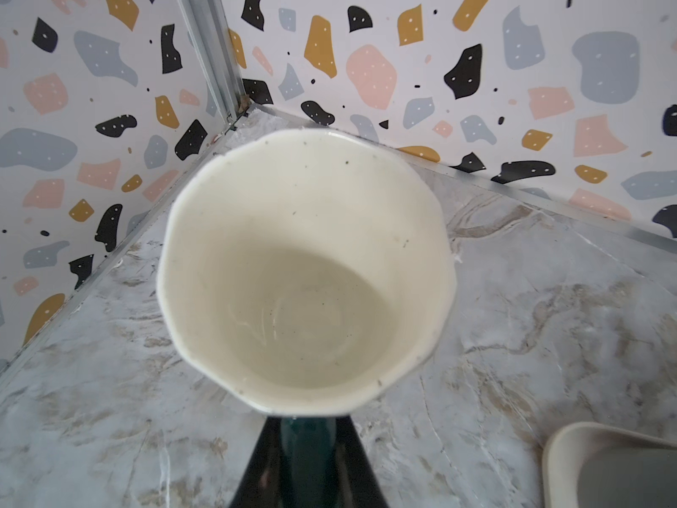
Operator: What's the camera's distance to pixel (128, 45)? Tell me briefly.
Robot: 282 millimeters or so.
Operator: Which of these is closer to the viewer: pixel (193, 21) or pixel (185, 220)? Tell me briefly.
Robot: That's pixel (185, 220).
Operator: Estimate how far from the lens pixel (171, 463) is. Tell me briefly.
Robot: The camera is 190 millimeters from pixel (171, 463).
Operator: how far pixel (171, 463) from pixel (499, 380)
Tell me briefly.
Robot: Somewhere around 250 millimeters.
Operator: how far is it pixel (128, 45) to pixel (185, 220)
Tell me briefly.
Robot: Roughly 329 millimeters in a straight line.
